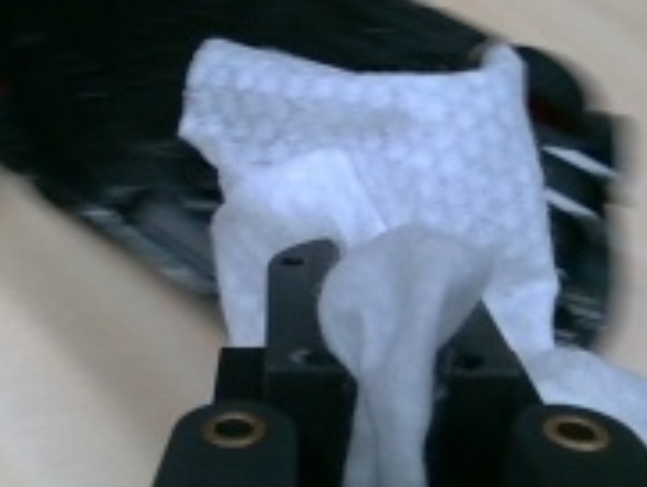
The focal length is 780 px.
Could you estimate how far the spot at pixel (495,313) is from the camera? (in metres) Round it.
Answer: The camera is 0.09 m from the spot at pixel (495,313).
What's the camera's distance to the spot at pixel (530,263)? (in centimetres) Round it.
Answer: 9 cm from the camera.
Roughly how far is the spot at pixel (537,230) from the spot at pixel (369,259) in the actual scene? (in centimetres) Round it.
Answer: About 2 cm apart.
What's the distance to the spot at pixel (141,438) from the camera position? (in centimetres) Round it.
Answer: Roughly 14 cm from the viewpoint.
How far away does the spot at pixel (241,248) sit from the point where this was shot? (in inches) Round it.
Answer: 4 in or so.
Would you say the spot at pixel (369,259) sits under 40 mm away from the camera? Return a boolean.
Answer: False
